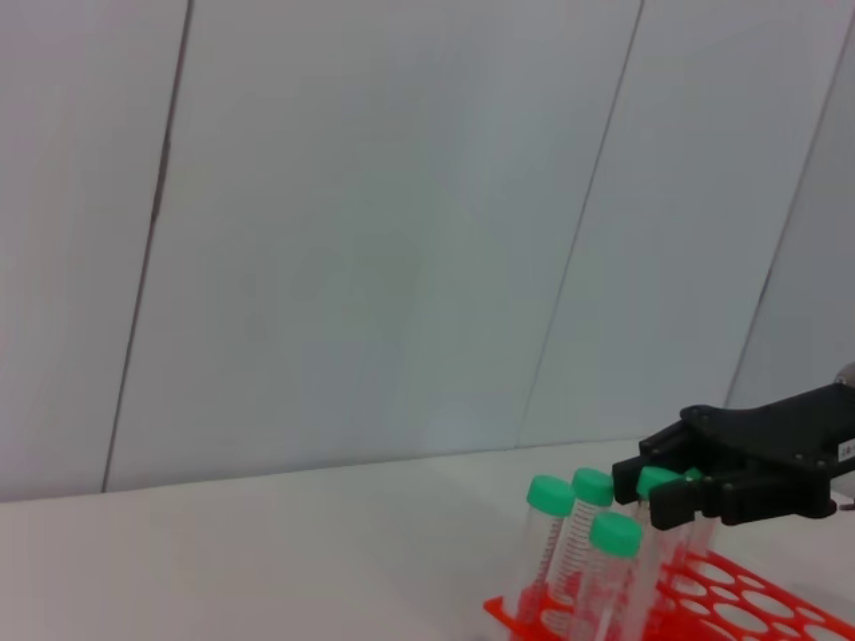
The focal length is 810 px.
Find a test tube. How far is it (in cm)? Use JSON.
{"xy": [616, 534], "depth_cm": 35.2}
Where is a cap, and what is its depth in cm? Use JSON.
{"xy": [551, 497], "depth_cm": 37.3}
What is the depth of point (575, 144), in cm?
70.5
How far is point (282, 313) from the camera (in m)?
0.568
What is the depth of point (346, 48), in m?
0.537
